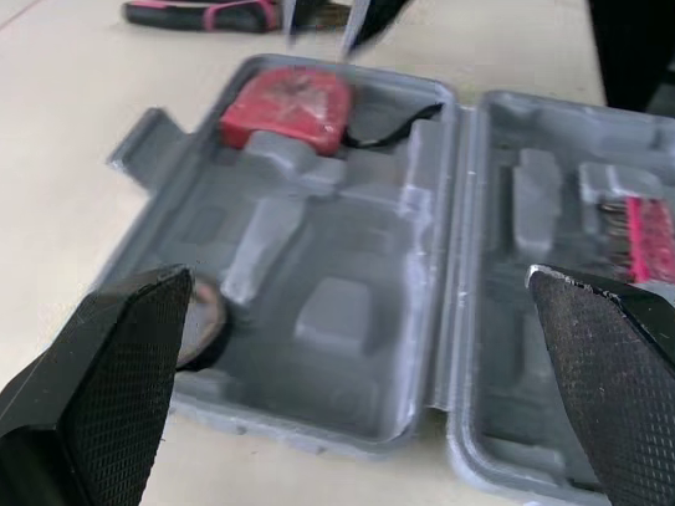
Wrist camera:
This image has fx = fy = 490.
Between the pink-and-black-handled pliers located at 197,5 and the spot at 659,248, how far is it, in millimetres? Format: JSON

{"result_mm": 318}

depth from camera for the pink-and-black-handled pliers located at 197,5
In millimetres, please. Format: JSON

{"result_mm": 336}

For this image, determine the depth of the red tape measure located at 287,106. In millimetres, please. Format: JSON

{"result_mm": 242}

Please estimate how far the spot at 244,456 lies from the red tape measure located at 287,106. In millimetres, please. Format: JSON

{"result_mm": 164}

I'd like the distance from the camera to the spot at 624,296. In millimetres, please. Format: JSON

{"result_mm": 76}

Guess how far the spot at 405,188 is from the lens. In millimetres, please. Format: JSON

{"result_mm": 222}

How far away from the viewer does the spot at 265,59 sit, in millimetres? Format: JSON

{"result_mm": 269}

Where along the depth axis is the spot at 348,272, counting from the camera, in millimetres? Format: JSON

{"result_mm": 199}

